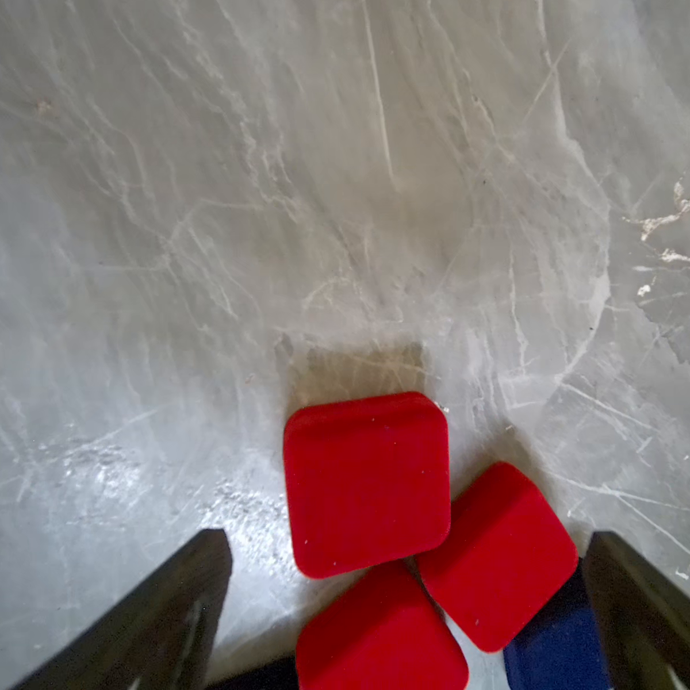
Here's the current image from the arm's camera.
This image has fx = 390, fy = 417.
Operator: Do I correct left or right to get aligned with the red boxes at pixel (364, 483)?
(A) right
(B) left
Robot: (B)
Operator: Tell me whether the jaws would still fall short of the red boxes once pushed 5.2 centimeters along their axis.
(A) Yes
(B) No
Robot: (B)
